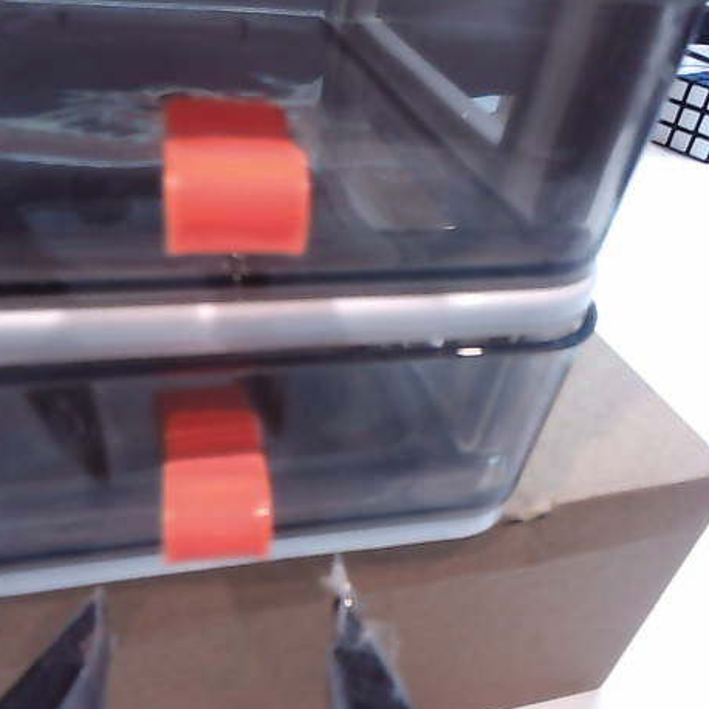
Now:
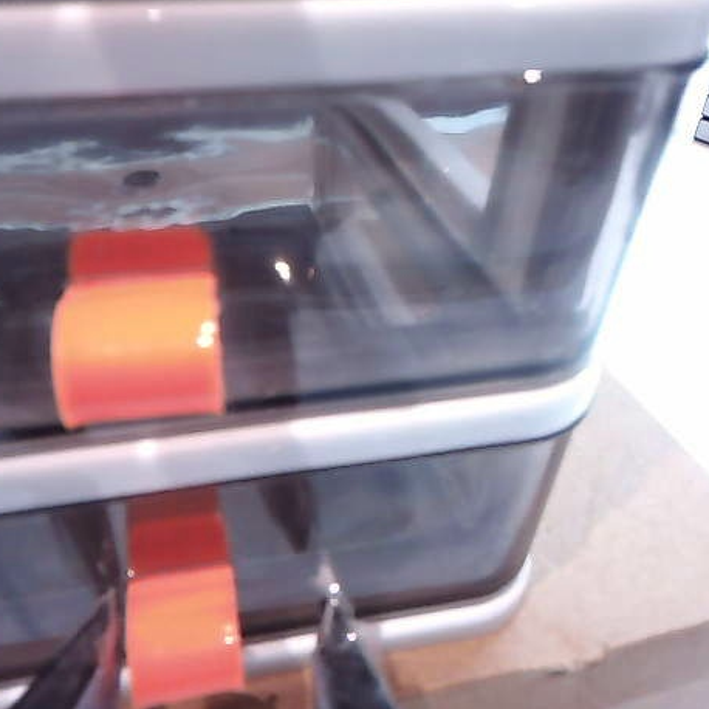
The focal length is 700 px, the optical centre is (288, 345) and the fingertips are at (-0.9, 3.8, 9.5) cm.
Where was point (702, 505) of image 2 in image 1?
[651, 420]
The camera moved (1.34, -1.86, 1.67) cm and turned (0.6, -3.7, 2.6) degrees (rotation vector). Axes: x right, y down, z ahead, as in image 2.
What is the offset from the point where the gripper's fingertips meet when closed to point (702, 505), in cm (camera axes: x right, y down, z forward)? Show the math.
Match in image 1: (651, 420)
Lens distortion: small
Corrected for the turn = (651, 420) rotated by (-0.6, 3.7, -2.6) degrees = (714, 412)
Disparity in y = 412 - 505 = -93 px
Pixels from centre = 412 - 345 = 67 px
Depth = (focal length * move down - pixels from centre * move ahead) / disparity = (700 * (-1.86) - 67 * 1.67) / (-93) = (-1302 - 111.89) / (-93) = -1413.89 / (-93) = 15.2 cm
Right of the camera = (x - centre x) * depth / focal length = (702 - 288) * 15.2 / 700 = 9.0 cm
Down from the camera = (y - centre y) * depth / focal length = (505 - 345) * 15.2 / 700 = 3.5 cm
From the fingertips = (right, down, depth) - fingertips = (9.0, 3.5, 15.2) - (-0.9, 3.8, 9.5) = (9.9, -0.3, 5.7) cm
Would closing now pinch that exact spot? no
